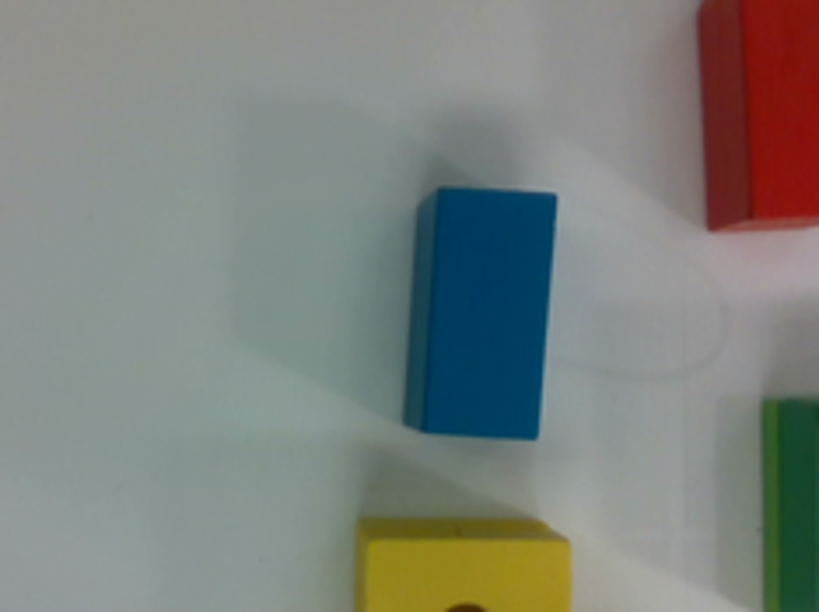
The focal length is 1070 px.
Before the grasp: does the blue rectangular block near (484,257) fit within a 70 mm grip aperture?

yes

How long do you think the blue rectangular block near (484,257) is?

59 mm

